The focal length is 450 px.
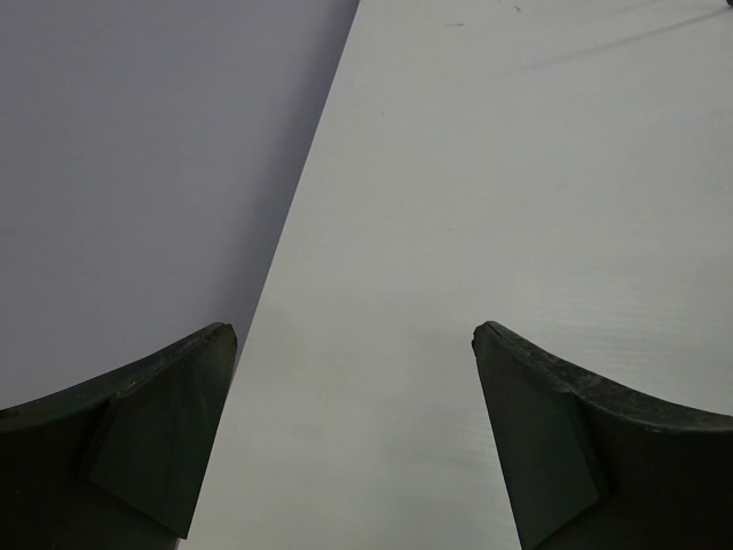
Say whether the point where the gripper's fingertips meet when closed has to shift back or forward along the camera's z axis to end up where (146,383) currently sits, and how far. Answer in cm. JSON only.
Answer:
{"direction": "back", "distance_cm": 5.6}

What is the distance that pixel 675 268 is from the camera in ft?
0.72

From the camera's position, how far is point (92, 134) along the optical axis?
28.0cm

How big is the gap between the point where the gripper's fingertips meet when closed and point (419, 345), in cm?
12.9

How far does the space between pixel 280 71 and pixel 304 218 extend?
0.15 meters

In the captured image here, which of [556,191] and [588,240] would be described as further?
[556,191]

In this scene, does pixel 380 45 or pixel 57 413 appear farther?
pixel 380 45

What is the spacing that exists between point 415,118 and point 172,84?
0.18 meters

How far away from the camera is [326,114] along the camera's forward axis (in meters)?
0.42

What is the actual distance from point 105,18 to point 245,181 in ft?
0.47

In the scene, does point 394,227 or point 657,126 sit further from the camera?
point 394,227

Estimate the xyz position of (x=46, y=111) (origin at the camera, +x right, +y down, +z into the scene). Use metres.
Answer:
(-0.189, -0.099, 0.259)

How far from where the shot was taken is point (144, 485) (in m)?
0.09

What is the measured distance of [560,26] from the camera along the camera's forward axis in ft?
1.06

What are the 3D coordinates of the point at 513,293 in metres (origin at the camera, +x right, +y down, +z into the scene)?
(0.082, 0.007, 0.255)

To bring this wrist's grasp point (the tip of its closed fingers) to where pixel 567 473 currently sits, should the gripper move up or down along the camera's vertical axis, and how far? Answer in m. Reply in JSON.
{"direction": "down", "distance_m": 0.020}

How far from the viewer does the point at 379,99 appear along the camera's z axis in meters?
0.39

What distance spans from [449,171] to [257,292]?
0.19 meters

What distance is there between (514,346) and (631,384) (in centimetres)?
12.8

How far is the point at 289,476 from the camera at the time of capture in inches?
10.95

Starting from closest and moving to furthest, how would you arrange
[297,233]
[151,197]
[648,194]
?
[648,194]
[151,197]
[297,233]

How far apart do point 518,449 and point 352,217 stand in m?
0.26

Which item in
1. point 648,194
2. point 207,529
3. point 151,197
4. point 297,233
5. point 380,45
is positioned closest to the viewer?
point 648,194

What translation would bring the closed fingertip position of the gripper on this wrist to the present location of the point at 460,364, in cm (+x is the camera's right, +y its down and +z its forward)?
(5.7, 3.1, 10.4)

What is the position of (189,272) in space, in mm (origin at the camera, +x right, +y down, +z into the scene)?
(-138, -7, 342)

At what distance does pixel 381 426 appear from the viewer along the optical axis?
0.26m

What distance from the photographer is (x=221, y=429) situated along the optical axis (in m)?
0.32
